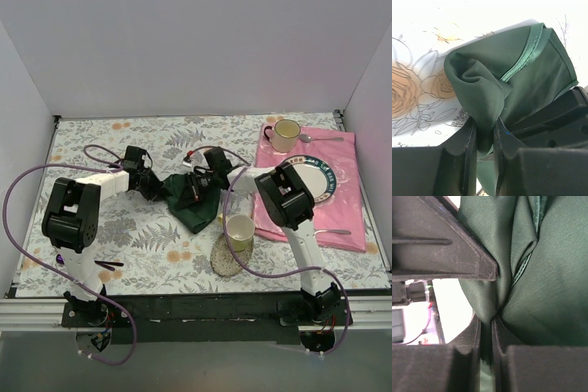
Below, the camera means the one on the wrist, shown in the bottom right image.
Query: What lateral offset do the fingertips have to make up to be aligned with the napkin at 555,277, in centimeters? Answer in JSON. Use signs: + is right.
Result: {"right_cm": 3.8}
